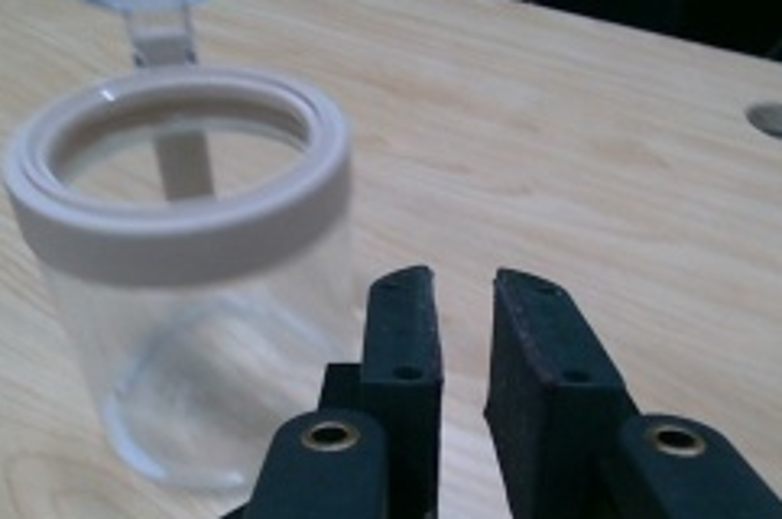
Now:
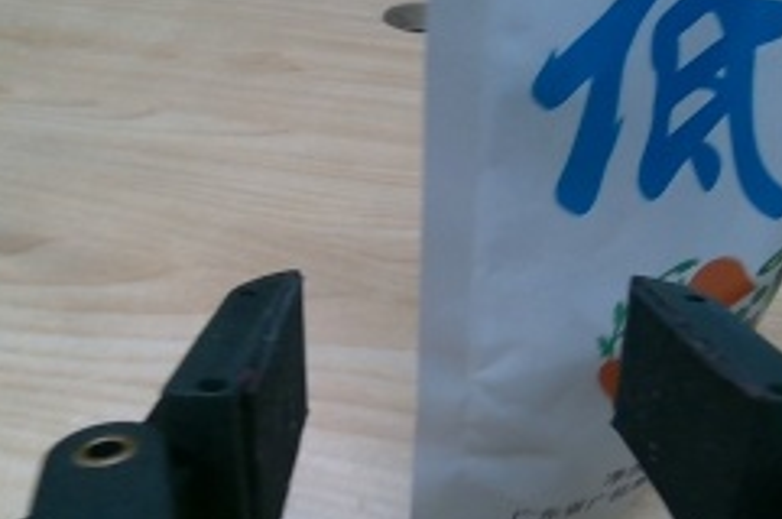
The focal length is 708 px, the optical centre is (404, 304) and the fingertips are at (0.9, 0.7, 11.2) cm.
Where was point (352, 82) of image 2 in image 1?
[727, 192]
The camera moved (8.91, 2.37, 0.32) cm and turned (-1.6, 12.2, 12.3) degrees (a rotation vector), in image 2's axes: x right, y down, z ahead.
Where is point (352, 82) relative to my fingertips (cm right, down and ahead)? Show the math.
Same point in image 1: (727, 192)
Lens distortion: small
Corrected for the turn = (727, 192) rotated by (1.6, -12.2, -12.3) degrees = (530, 133)
Parallax in x = 530 - 352 = 178 px
Pixels from centre = 530 - 404 = 126 px
Depth = (focal length * move right - pixels from centre * move ahead) / parallax = (708 * 8.91 - 126 * 0.32) / 178 = (6308.28 - 40.32) / 178 = 6267.96 / 178 = 35.2 cm
Right of the camera = (x - centre x) * depth / focal length = (352 - 404) * 35.2 / 708 = -2.6 cm
Down from the camera = (y - centre y) * depth / focal length = (82 - 304) * 35.2 / 708 = -11.0 cm
From the fingertips = (right, down, depth) - fingertips = (-2.6, -11.0, 35.2) - (0.9, 0.7, 11.2) = (-3.5, -11.7, 24.0) cm
Is that point where the fingertips would close? no
